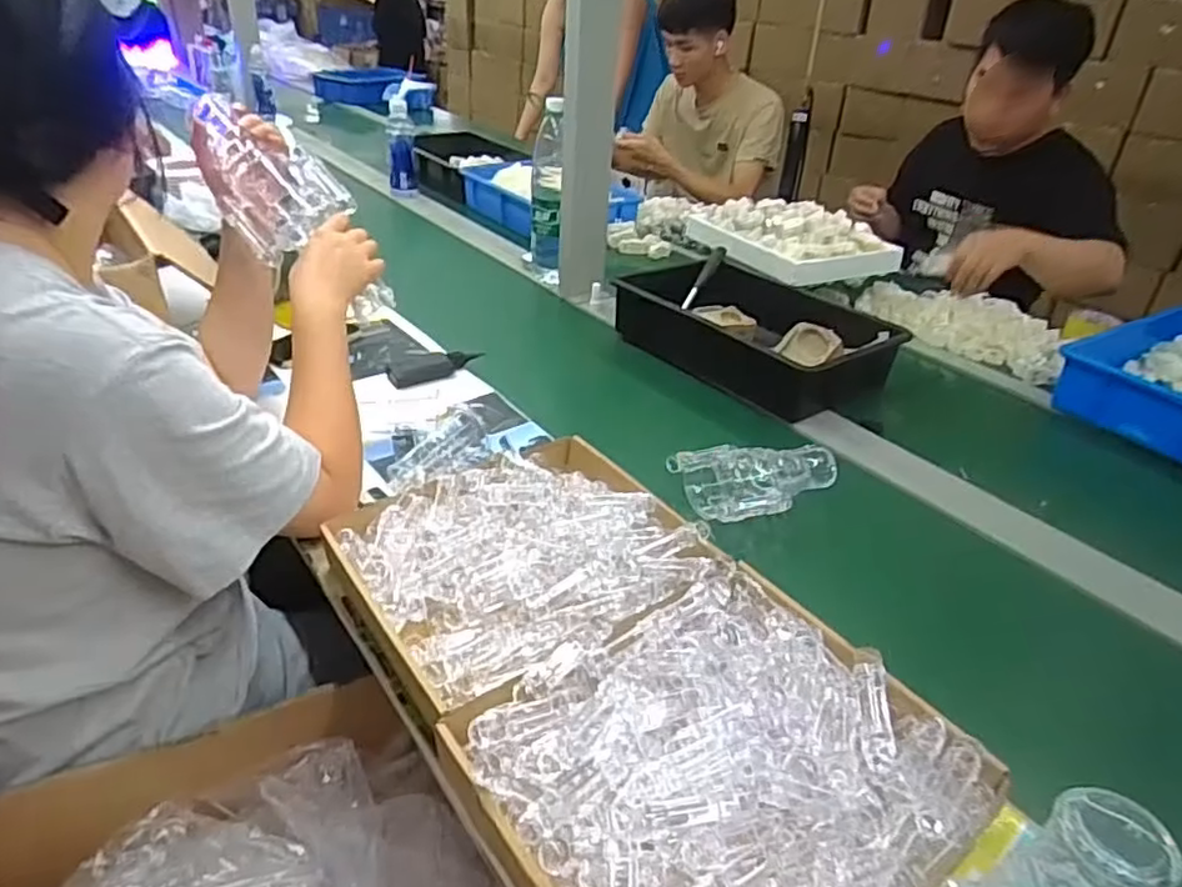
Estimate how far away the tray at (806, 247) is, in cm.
142.4
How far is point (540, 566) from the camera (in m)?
0.694
